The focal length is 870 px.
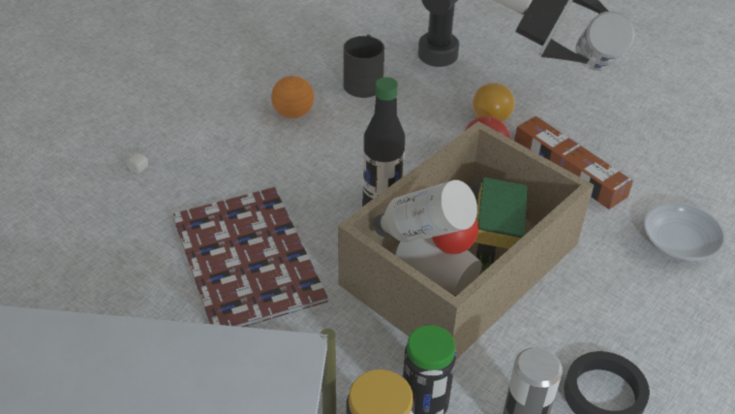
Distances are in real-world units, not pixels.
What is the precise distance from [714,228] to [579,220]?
218mm

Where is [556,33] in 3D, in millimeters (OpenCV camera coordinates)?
(364, -334, 1695)

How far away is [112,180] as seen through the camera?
137.8 cm

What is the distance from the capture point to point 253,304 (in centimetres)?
119.4

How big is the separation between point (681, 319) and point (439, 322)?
1.155ft

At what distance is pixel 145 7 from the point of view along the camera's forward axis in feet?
5.71

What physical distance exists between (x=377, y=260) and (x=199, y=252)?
0.947 feet

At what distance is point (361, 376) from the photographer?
98.7cm

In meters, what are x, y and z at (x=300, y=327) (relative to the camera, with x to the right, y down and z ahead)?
(-0.090, 0.162, 1.180)

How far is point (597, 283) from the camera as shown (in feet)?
4.09

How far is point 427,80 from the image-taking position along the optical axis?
158.0 cm

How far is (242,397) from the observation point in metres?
0.89

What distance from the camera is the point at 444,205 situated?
1060 mm

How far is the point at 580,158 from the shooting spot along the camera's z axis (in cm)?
138.1

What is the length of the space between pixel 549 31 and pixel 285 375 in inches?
31.04

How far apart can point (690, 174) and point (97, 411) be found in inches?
38.96

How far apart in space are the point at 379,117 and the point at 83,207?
0.48m

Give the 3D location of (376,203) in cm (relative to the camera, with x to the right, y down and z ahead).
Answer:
(1.2, -0.5, 118.2)
